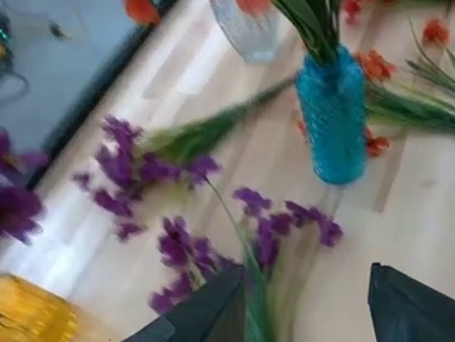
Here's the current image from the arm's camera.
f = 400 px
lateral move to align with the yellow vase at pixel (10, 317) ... 22.3 centimeters to the left
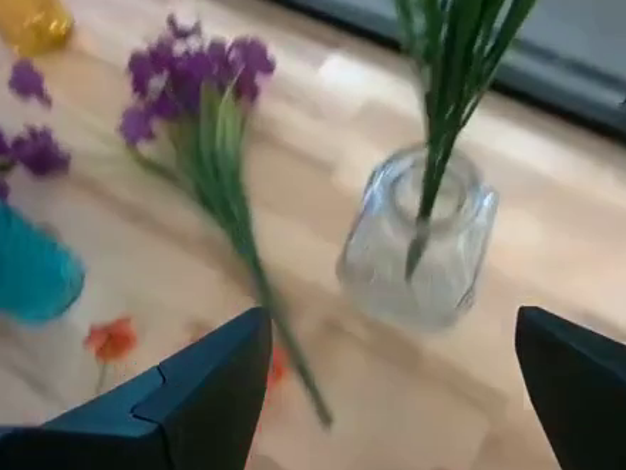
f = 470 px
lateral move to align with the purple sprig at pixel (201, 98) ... 13.0 centimeters to the left
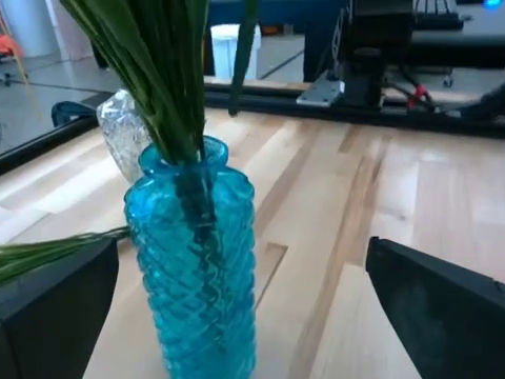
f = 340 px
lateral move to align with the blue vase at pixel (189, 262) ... 2.0 centimeters to the left
